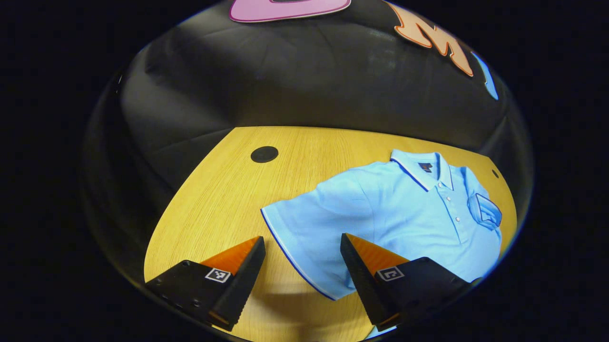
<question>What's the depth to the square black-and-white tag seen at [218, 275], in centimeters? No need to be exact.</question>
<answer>6 centimeters</answer>
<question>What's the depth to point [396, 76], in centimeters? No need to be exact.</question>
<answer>22 centimeters</answer>
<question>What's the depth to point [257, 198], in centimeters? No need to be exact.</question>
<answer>19 centimeters</answer>
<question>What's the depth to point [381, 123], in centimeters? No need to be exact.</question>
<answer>33 centimeters</answer>
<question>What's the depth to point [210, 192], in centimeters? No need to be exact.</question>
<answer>20 centimeters</answer>
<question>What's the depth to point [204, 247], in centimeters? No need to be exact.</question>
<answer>13 centimeters</answer>
